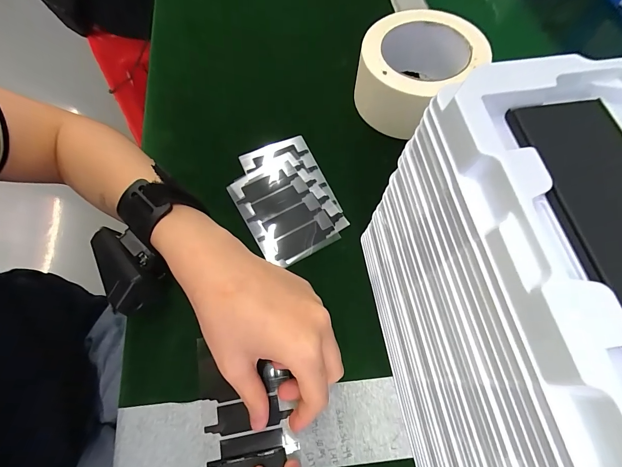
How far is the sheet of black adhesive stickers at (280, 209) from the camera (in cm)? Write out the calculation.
Opposite edges: (257, 149), (314, 252)
Real size ≈ 10.6 cm
Size in pixels = √((314 − 257)² + (252 − 149)²) = 118 px
Focal length ≈ 300 px
Depth = focal length × real size ÷ size in pixels = 300 × 10.6 ÷ 118 = 26.9 cm
